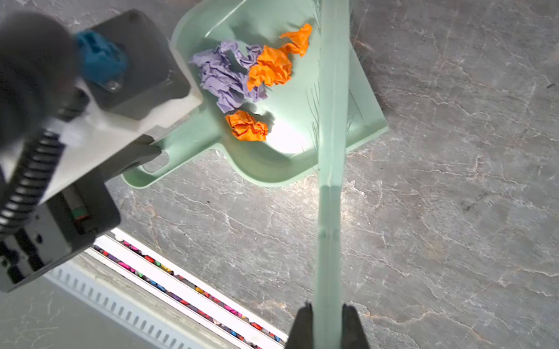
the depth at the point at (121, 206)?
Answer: Seen from the camera, the point at (121, 206) lies at a depth of 35.7cm.
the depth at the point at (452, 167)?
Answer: Seen from the camera, the point at (452, 167) lies at a depth of 23.8cm.
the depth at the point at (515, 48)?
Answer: Seen from the camera, the point at (515, 48) lies at a depth of 19.3cm.
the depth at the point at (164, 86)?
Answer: Seen from the camera, the point at (164, 86) lies at a depth of 12.8cm.
